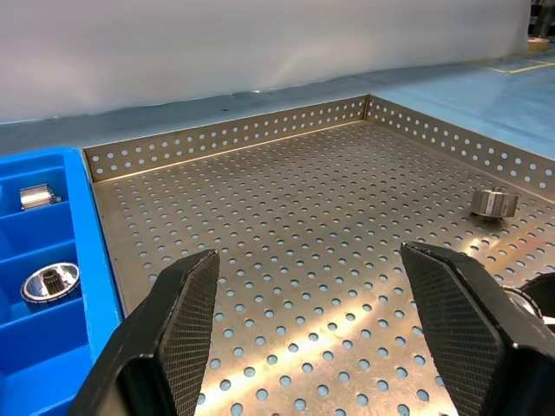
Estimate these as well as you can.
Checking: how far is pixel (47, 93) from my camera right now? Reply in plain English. 472 millimeters or so.
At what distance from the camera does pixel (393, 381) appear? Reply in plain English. It's about 190 millimeters away.
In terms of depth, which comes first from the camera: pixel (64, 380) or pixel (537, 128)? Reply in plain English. That would be pixel (64, 380).
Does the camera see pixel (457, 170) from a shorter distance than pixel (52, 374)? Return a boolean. false
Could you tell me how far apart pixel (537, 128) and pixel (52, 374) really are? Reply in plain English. Close to 650 millimeters.
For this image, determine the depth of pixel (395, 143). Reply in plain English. 458 millimeters, roughly.
